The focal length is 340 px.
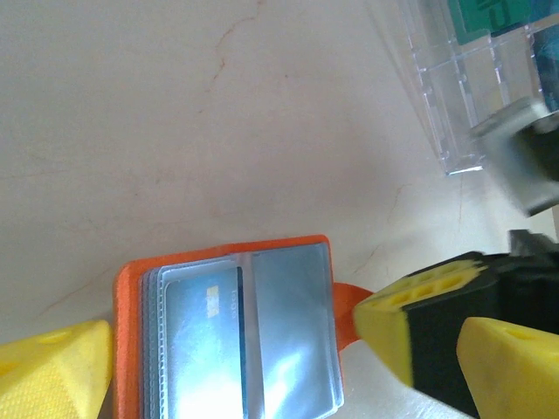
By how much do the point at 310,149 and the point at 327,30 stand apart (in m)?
0.089

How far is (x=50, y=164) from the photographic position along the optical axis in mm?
126

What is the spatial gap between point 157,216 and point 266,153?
0.070 meters

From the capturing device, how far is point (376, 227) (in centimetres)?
24.4

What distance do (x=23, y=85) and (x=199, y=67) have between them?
7.4cm

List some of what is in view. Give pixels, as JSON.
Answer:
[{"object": "clear plastic rack", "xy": [455, 96]}]

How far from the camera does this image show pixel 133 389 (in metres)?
0.115

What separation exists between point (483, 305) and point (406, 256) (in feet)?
0.455

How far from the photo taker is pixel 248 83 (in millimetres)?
186

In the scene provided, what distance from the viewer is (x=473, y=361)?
3.40 inches

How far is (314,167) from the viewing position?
0.212m

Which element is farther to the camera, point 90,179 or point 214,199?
point 214,199

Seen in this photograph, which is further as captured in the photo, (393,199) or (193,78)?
(393,199)

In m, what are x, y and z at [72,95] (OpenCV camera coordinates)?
(-0.081, -0.044, 0.132)

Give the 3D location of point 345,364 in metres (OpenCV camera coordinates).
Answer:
(0.041, 0.096, 0.212)

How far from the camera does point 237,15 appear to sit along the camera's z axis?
18.6cm

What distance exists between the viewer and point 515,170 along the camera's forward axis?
0.132 m

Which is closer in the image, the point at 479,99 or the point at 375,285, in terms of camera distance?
the point at 375,285
